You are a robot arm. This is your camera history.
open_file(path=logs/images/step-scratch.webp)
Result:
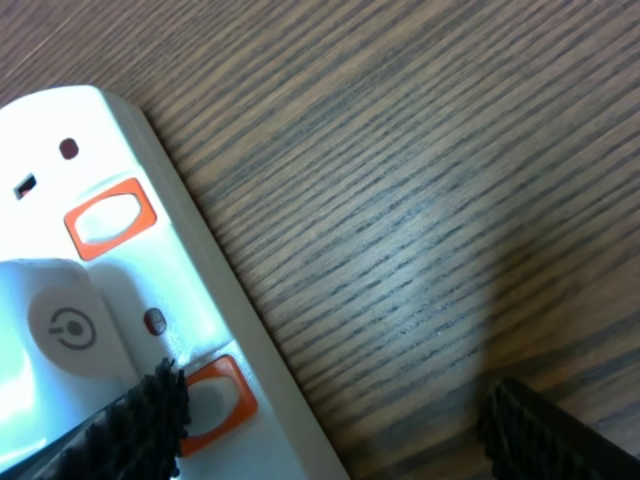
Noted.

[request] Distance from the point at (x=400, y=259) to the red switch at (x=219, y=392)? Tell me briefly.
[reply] Estimated: 57 millimeters.
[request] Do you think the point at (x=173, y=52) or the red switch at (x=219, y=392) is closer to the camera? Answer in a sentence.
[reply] I'd say the red switch at (x=219, y=392).
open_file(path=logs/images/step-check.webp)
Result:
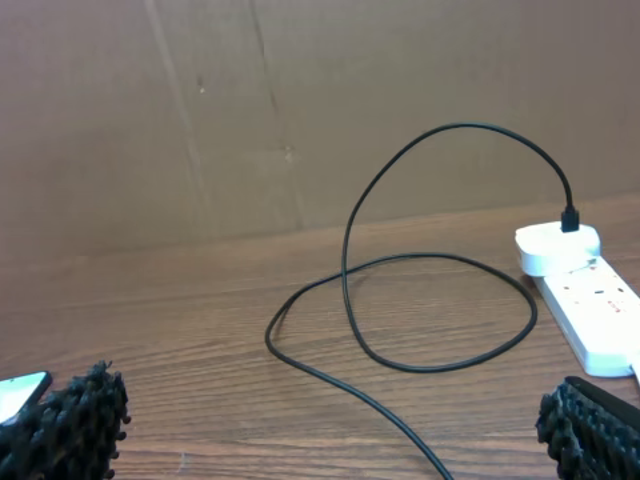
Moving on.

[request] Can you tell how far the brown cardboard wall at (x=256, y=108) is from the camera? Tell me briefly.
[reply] Estimated at 605 millimeters.
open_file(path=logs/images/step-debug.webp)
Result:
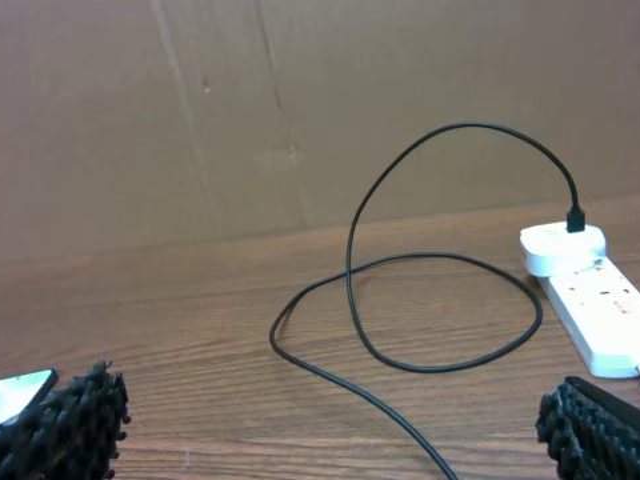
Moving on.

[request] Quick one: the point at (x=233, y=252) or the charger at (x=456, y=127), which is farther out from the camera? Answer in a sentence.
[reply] The point at (x=233, y=252) is further.
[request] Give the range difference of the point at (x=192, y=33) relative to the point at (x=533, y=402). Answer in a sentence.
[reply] The point at (x=192, y=33) sits 284 millimeters further back.
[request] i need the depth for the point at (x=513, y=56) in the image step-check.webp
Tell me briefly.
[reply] Estimated at 517 millimeters.
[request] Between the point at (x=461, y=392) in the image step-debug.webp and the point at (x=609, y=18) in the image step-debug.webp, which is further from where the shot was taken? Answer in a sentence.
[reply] The point at (x=609, y=18) in the image step-debug.webp is the more distant one.
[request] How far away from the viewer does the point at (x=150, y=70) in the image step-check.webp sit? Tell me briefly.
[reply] Looks like 612 millimeters.
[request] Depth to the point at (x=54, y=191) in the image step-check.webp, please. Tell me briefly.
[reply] 723 millimeters or so.
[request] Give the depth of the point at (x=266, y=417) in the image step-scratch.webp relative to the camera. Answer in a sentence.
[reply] The depth is 103 millimeters.
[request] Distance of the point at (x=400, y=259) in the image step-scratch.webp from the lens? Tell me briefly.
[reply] About 116 millimeters.
